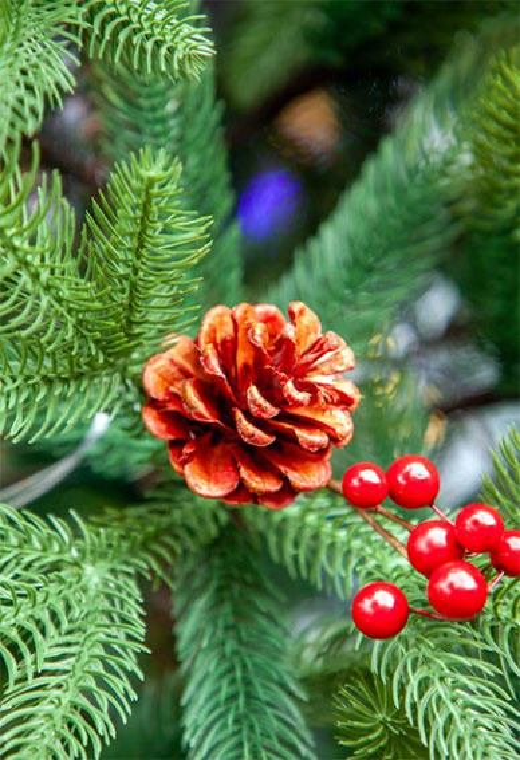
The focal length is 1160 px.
Q1. When you look at this photo, can you tell me which of the two, the pine cone near (252,404) or the pine branch near (393,211), is positioned farther away from the camera that took it?
A1. The pine branch.

Q2. Please tell me the depth of the red berry near (457,590) as seen from the camera.
A2. 24.4 cm.

Q3. Report the point-to-point distance between the red berry near (457,590) and the pine cone near (252,404).
A3. 6.1 cm.

Q4. Taking 50 cm as the threshold, is the berry stem near (371,520) beyond it from the camera? (yes/no)
A4. No.

Q5. Which is more close to camera, the spot at pixel (359,263) or the spot at pixel (248,473)?
A5. The spot at pixel (248,473).

Q6. Using depth, how far is the berry stem near (371,520) from the pine branch near (393,211)?
A6. 9.8 cm.

Q7. What is the distance between the spot at pixel (359,263) and the spot at pixel (231,464), measured point to point?
A7. 8.9 cm.

